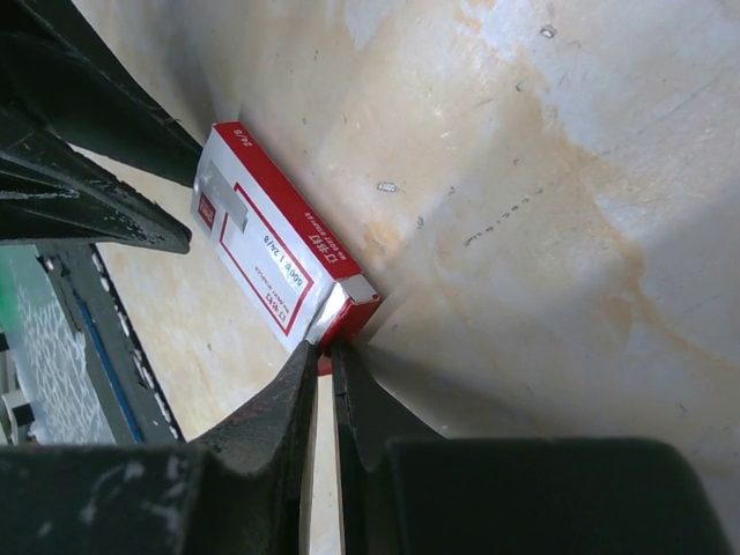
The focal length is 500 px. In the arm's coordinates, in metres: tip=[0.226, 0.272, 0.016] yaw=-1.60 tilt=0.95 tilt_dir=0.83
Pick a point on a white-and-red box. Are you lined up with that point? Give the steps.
White-and-red box: at (295, 268)
Going straight down, the gripper lands at: (341, 344)
Gap right in the picture ≈ -0.006 m
Gap up in the picture ≈ 0.025 m
Picture right, in the arm's axes = (cos(yaw), sin(yaw)) = (cos(-1.60), sin(-1.60)) = (-0.029, -1.000)
Picture up, in the arm's axes = (-sin(yaw), cos(yaw)) = (1.000, -0.029)
Move = gap right · picture right + gap up · picture up = -0.006 · (-0.029, -1.000) + 0.025 · (1.000, -0.029) = (0.025, 0.005) m
New position = tip + move = (0.226, 0.272) + (0.025, 0.005) = (0.251, 0.277) m
Length of the move = √(0.025² + 0.005²) = 0.025 m
Lined up (within 0.02 m)? 0.025 ≥ 0.02, so no
